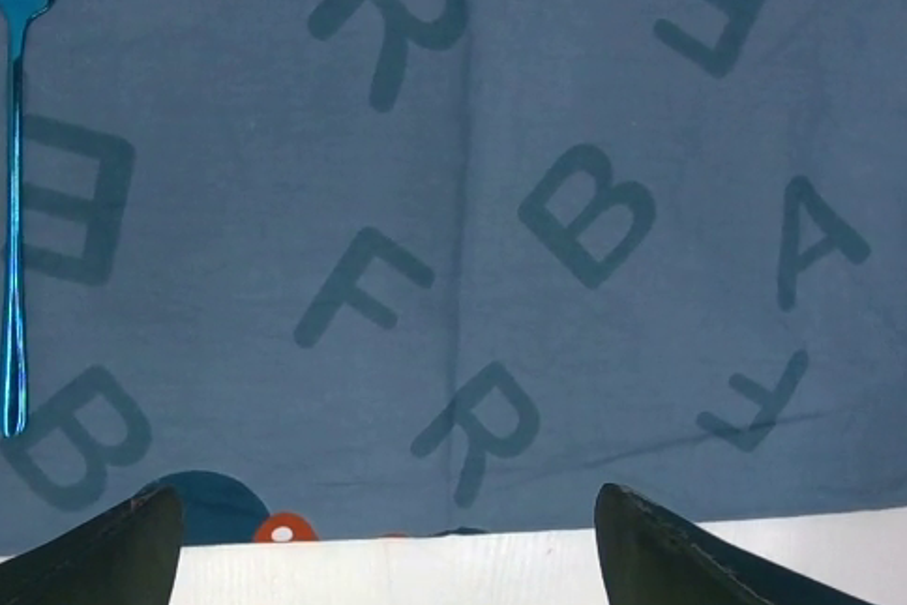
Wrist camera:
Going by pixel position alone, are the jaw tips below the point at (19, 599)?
No

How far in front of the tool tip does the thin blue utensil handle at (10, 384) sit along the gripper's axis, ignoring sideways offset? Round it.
Around 11 centimetres

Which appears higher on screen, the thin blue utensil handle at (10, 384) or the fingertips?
The thin blue utensil handle at (10, 384)

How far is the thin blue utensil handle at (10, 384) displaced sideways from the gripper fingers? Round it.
Left by 15 centimetres

